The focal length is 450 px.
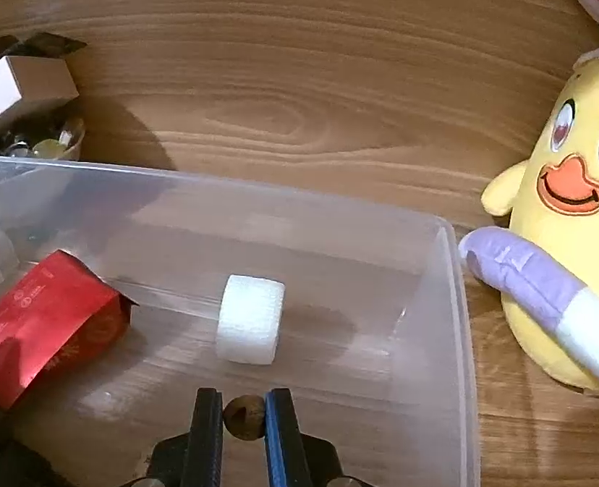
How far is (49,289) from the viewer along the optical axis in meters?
0.191

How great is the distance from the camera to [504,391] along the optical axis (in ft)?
0.685

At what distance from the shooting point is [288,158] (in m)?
0.310

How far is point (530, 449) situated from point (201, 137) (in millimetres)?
282

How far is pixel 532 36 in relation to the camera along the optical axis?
0.765 ft

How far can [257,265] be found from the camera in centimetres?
21.6

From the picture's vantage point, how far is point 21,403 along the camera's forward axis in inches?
6.68

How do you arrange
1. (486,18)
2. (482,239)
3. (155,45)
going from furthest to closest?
1. (155,45)
2. (486,18)
3. (482,239)

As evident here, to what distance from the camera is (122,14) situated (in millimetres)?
259

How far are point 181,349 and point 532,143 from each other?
25.9 centimetres

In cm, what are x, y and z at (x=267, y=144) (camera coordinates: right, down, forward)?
(-2.1, -6.9, 30.6)

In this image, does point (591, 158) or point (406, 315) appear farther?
point (406, 315)

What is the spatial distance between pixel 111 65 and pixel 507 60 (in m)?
0.266

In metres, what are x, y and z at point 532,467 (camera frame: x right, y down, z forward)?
(0.115, 0.100, 0.173)

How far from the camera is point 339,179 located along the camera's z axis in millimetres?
314

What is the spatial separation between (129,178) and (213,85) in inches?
4.71

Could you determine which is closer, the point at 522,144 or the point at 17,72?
the point at 17,72

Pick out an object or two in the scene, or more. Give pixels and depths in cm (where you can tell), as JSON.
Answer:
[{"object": "clear bin", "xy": [459, 362]}, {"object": "white foam roll", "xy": [249, 318], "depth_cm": 18.3}]
